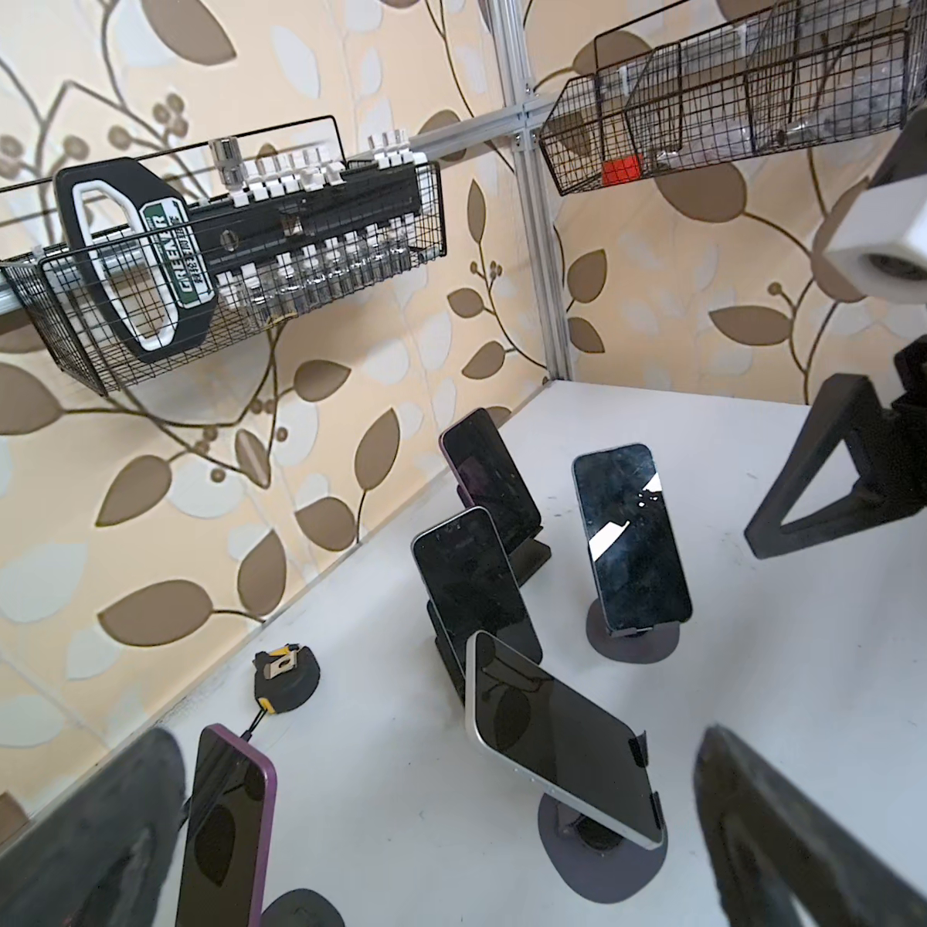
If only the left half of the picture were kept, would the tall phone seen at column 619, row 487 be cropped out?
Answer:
yes
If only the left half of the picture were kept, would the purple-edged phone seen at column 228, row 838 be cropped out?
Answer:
no
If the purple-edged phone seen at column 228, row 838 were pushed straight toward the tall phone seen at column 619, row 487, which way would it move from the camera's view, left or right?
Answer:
right
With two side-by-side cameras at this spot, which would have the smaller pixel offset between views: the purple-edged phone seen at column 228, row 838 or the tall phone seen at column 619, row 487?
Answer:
the tall phone
